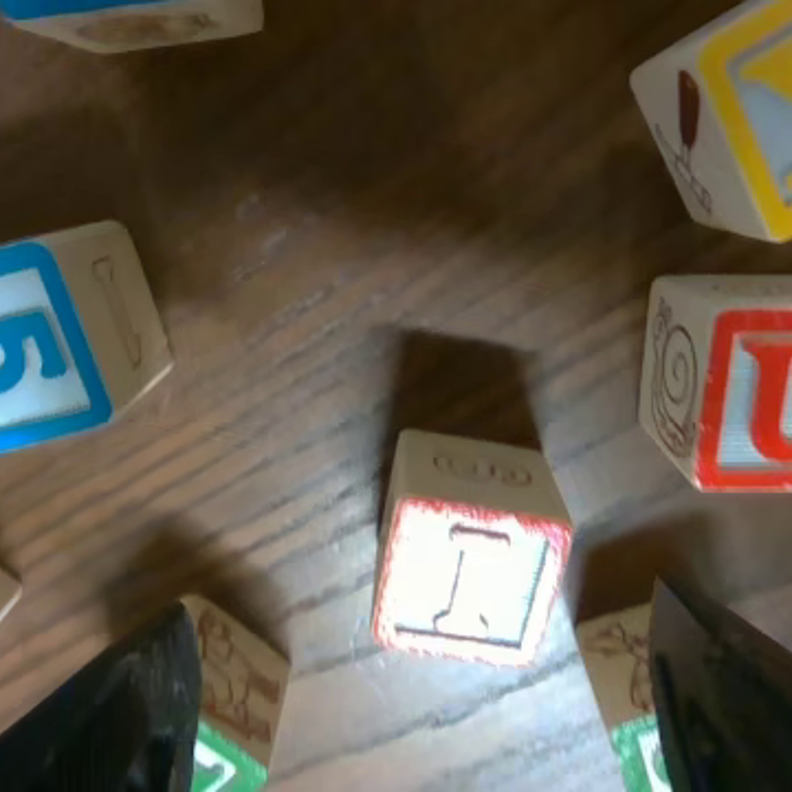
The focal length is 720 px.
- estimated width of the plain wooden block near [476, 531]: 30 millimetres
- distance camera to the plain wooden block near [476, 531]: 117 millimetres
